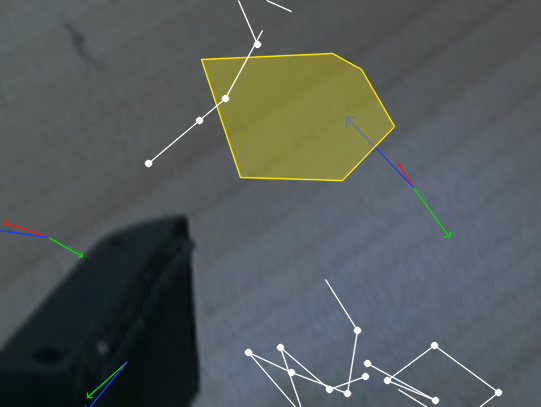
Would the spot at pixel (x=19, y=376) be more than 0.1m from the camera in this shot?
no
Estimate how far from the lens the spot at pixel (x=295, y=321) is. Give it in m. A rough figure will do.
0.15m
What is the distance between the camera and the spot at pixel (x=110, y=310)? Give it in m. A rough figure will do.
0.08m
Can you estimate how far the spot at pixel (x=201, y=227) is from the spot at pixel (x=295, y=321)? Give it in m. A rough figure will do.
0.03m
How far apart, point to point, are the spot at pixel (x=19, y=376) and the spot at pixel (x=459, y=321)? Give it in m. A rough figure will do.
0.10m
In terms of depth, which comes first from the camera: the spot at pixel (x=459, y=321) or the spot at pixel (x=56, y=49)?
the spot at pixel (x=459, y=321)
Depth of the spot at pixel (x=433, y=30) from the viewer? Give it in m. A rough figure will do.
0.17m
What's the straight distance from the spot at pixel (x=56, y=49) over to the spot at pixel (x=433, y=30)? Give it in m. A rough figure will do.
0.09m
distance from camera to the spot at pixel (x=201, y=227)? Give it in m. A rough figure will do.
0.16m
